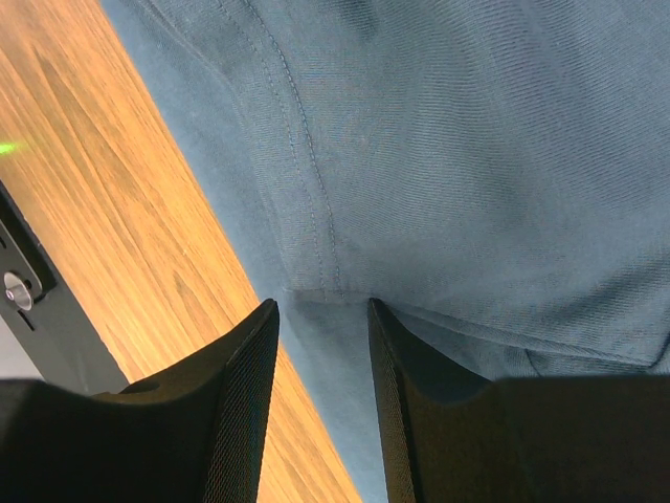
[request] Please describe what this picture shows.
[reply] The picture shows two dark gripper fingers at a stitched, folded blue-grey piece of fabric lying on a wood-grained surface, with part of a dark object bearing a metallic fastener at the left edge.
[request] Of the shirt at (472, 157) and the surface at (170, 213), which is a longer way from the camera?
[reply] the surface at (170, 213)
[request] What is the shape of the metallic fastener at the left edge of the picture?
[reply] The metallic fastener is round.
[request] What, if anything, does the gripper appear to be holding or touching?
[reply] Blue-grey fabric
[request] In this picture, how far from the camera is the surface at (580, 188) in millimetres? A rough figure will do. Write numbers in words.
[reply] one hundred one millimetres
